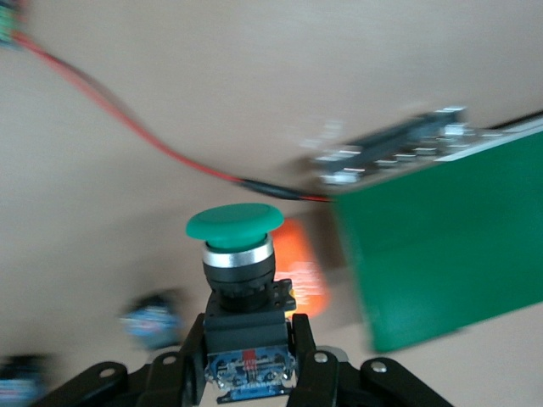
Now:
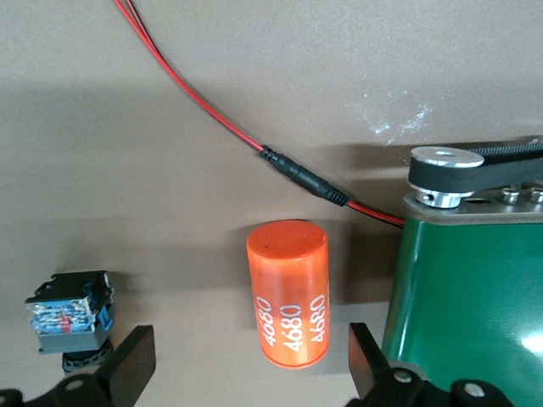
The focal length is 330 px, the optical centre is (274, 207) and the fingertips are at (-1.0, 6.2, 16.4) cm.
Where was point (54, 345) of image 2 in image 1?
[141, 342]
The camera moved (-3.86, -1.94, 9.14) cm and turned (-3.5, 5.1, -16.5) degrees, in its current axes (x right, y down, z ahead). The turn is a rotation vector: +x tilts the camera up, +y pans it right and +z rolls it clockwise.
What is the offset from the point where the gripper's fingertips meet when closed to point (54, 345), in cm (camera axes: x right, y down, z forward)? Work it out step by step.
Match in image 1: (141, 342)
Lens distortion: small
Corrected for the turn = (141, 342) rotated by (3.5, -5.1, 16.5) degrees = (77, 277)
Shift in y = 277 - 345 = -68 px
Pixels from centre = 277 - 207 = 70 px
Depth = (focal length * move down - pixels from centre * move ahead) / shift = (330 * (-1.94) - 70 * 9.14) / (-68) = (-640.2 - 639.8) / (-68) = -1280 / (-68) = 18.8 cm
Right of the camera: about -12.7 cm
Down from the camera: about 8.0 cm
Offset = (right, down, depth) - fingertips = (-12.7, 8.0, 18.8) - (-1.0, 6.2, 16.4) = (-11.7, 1.8, 2.4) cm
Between the fingers? no
